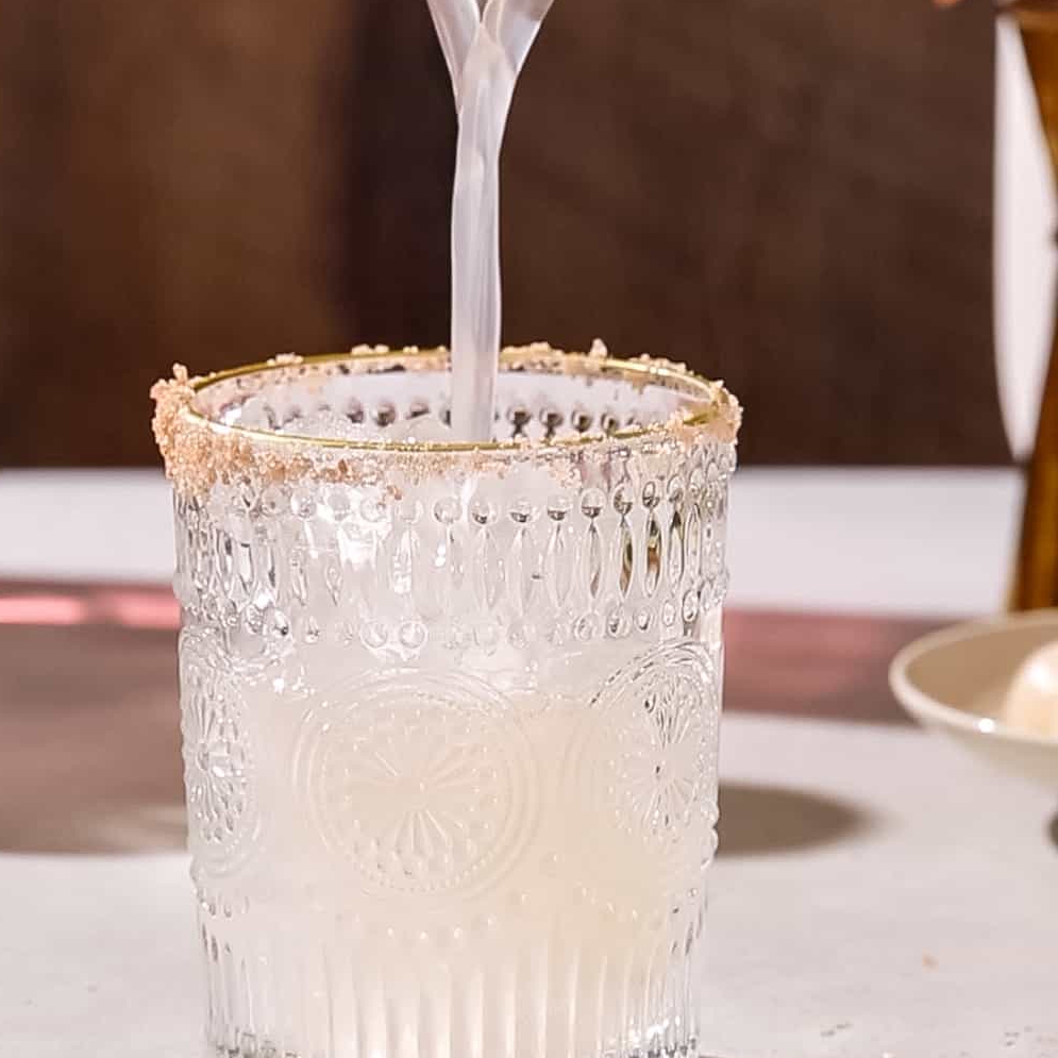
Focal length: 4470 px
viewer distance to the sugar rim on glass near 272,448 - 614 millimeters
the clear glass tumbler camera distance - 615 millimeters
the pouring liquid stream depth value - 656 millimeters
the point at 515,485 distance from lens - 610 millimeters
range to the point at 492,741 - 615 millimeters
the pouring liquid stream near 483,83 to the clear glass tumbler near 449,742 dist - 101 millimeters
